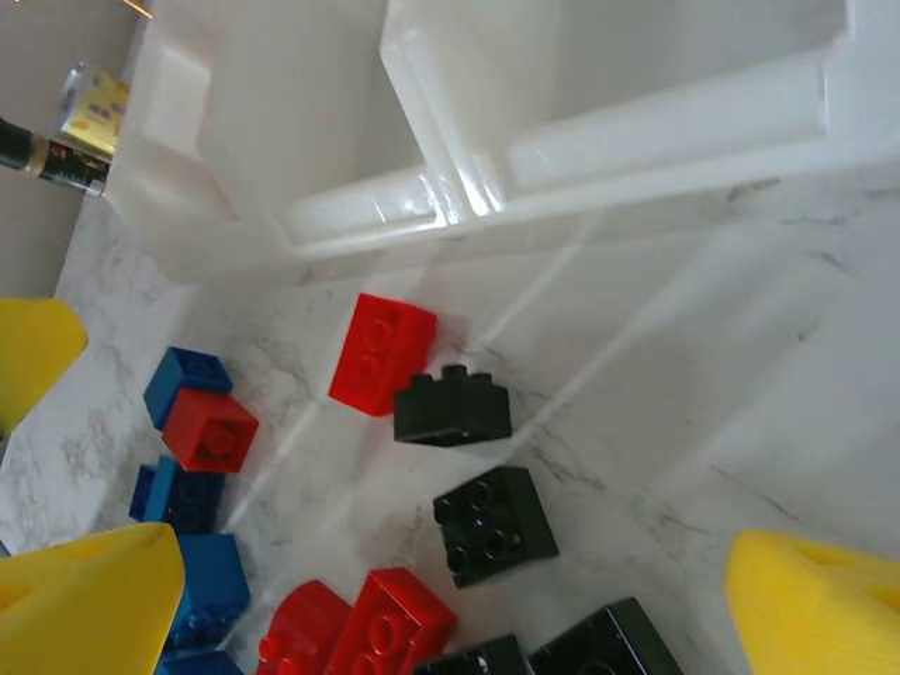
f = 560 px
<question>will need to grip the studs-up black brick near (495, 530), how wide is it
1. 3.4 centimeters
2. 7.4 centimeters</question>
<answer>1. 3.4 centimeters</answer>
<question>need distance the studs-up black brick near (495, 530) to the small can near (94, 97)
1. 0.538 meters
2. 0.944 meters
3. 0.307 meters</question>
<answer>1. 0.538 meters</answer>
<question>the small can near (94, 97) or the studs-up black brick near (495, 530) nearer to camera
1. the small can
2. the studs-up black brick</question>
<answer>2. the studs-up black brick</answer>
